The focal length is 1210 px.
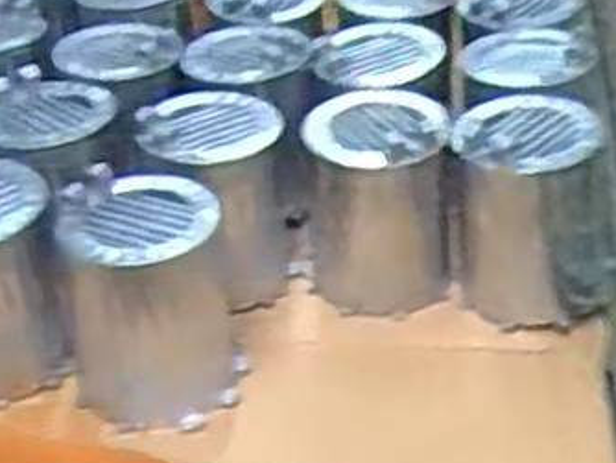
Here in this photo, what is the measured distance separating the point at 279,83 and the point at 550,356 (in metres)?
0.243

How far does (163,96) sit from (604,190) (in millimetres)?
282

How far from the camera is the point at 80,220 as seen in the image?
2.169ft

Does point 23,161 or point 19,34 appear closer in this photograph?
point 23,161

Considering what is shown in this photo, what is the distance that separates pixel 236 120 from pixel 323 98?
6.1cm

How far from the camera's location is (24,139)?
2.383 feet

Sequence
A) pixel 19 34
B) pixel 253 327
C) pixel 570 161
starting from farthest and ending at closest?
pixel 19 34 > pixel 253 327 > pixel 570 161

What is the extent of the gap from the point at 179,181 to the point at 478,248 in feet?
0.611

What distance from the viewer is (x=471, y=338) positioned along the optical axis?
0.748 metres

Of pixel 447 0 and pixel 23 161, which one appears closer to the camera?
pixel 23 161

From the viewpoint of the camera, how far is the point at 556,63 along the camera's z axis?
77.8cm

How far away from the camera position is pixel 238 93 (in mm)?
776

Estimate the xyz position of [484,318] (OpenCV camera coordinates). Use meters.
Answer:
(0.108, 0.053, 0.750)

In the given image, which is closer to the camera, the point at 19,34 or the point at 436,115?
the point at 436,115

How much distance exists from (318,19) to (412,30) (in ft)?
0.231

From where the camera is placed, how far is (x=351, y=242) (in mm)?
746

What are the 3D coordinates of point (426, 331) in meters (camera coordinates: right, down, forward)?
(0.073, 0.061, 0.754)

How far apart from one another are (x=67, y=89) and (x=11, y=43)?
77 millimetres

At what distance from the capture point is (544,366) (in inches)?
28.96

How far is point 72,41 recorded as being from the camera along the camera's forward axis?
839 mm

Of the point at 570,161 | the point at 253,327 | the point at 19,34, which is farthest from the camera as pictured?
the point at 19,34

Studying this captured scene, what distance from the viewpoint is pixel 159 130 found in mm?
720

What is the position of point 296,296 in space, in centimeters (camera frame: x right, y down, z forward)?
(-0.8, 4.1, 78.1)
